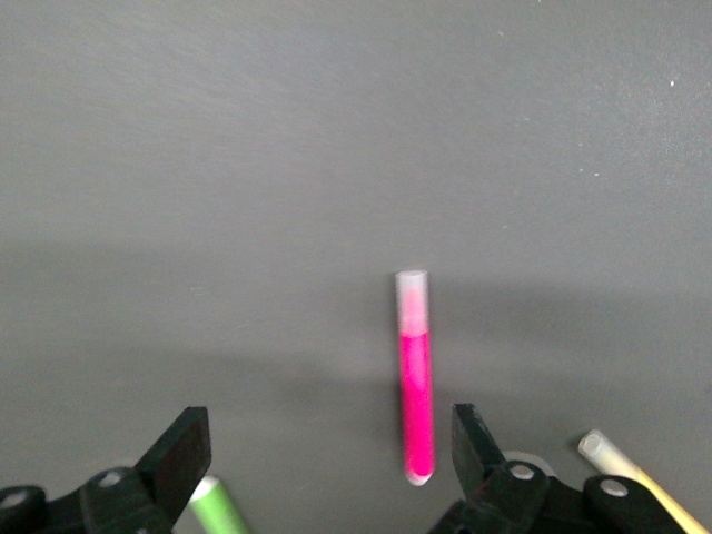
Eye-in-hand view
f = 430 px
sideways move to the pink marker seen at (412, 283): 1.6 in right.
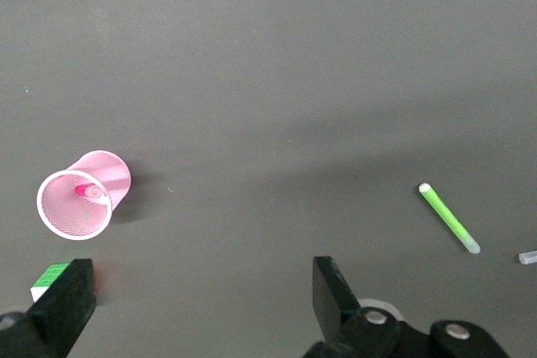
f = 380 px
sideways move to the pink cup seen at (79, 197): 7.7 in left.
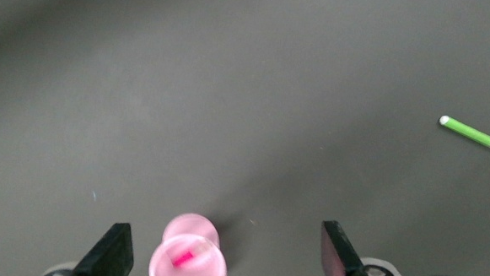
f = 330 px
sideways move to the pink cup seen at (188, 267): 3.0 in left.
